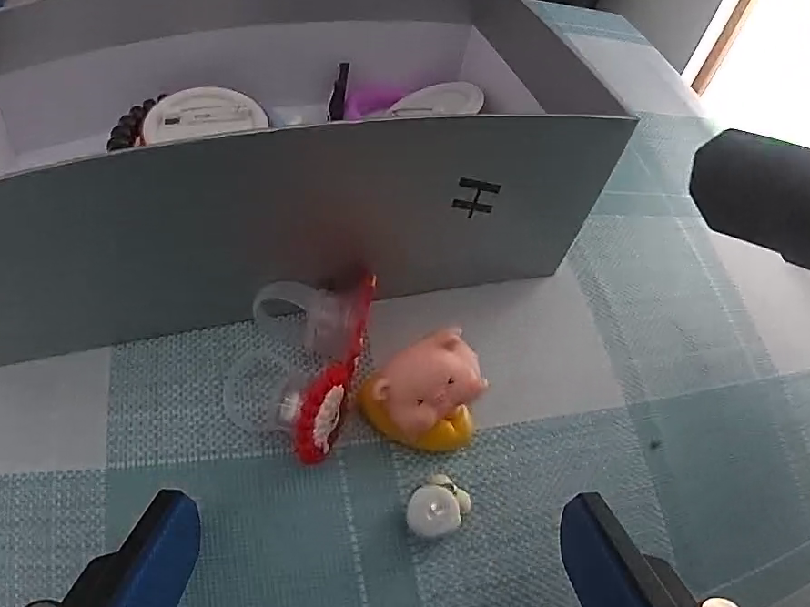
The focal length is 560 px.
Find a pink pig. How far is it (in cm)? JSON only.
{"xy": [425, 384], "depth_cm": 12.5}
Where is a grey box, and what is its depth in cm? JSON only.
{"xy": [36, 240], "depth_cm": 10.2}
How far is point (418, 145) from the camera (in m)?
0.111
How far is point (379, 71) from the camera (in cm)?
19.3
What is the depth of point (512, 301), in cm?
16.6
